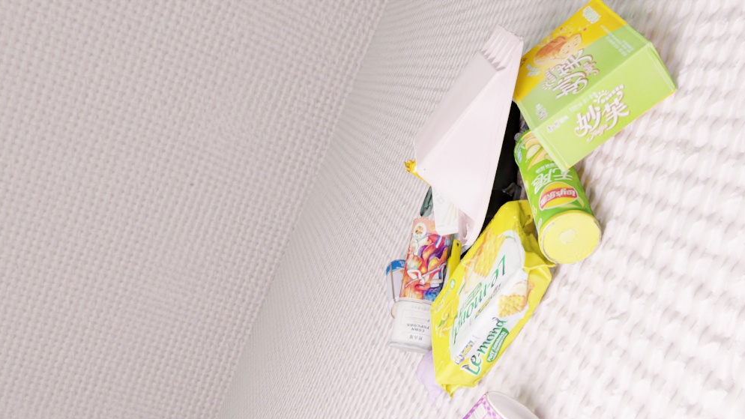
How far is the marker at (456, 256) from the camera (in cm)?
112.9
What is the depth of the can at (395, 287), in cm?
127.5
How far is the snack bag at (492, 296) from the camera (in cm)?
90.9
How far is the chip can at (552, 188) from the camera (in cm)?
85.2
